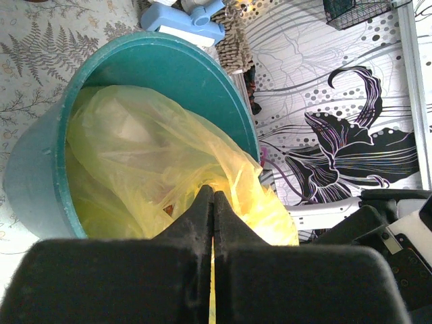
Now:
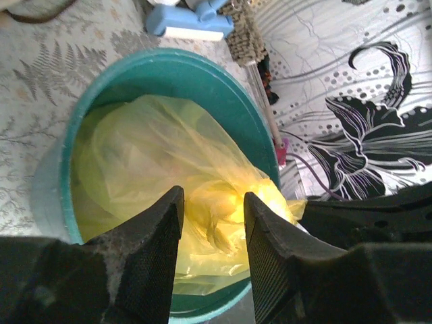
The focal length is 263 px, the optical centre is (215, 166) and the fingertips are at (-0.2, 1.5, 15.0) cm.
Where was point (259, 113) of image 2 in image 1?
[247, 111]
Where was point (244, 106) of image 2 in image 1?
[233, 103]
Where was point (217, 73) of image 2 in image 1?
[211, 66]
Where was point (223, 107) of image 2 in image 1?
[213, 103]
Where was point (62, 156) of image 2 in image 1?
[61, 115]
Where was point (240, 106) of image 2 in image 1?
[230, 104]
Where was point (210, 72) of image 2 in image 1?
[204, 65]
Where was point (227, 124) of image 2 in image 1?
[215, 120]
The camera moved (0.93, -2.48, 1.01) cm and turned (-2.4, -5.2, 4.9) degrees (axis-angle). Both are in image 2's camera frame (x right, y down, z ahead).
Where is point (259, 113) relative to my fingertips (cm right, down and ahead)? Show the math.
Match in image 1: (247, 111)
Lens distortion: small
Without the rotation = (247, 111) rotated by (2.4, 5.2, -4.9) degrees = (267, 95)
Parallax in y = 95 - 113 = -18 px
Pixels from centre = 95 - 166 = -71 px
Depth = (focal length · move down - pixels from centre · move ahead) / parallax = (263 · (-2.48) - (-71) · 1.01) / (-18) = (-652.24 - (-71.71)) / (-18) = -580.53 / (-18) = 32.3 cm
Right of the camera = (x - centre x) · depth / focal length = (259 - 215) · 32.3 / 263 = 5.4 cm
Down from the camera = (y - centre y) · depth / focal length = (113 - 166) · 32.3 / 263 = -6.5 cm
From the fingertips = (right, down, depth) - fingertips = (5.4, -6.5, 32.3) - (-0.2, 1.5, 15.0) = (5.6, -8.0, 17.3) cm
Between the fingers? no
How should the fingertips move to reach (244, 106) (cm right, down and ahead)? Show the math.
Match in image 1: (233, 103)
Lens distortion: small
Without the rotation = (233, 103) rotated by (2.4, 5.2, -4.9) degrees = (251, 88)
Parallax in y = 88 - 106 = -18 px
Pixels from centre = 88 - 166 = -78 px
Depth = (focal length · move down - pixels from centre · move ahead) / parallax = (263 · (-2.48) - (-78) · 1.01) / (-18) = (-652.24 - (-78.78)) / (-18) = -573.46 / (-18) = 31.9 cm
Right of the camera = (x - centre x) · depth / focal length = (244 - 215) · 31.9 / 263 = 3.5 cm
Down from the camera = (y - centre y) · depth / focal length = (106 - 166) · 31.9 / 263 = -7.3 cm
From the fingertips = (right, down, depth) - fingertips = (3.5, -7.3, 31.9) - (-0.2, 1.5, 15.0) = (3.7, -8.8, 16.9) cm
Between the fingers? no
